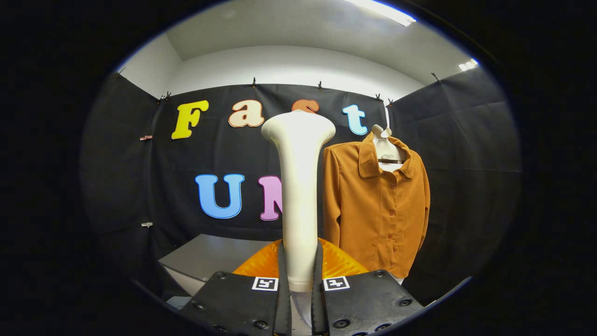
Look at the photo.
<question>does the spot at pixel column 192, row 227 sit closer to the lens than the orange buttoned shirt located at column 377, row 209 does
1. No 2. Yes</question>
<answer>1</answer>
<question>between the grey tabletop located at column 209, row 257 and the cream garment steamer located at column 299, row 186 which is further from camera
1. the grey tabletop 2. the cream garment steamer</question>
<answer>1</answer>
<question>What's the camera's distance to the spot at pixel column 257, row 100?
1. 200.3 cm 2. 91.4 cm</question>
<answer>2</answer>
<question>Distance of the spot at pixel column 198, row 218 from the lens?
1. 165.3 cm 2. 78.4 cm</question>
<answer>2</answer>
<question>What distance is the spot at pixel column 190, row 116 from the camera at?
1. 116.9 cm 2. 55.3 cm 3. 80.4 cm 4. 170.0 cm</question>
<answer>3</answer>
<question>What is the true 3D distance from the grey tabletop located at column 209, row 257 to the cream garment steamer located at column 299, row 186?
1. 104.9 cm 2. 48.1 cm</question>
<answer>2</answer>
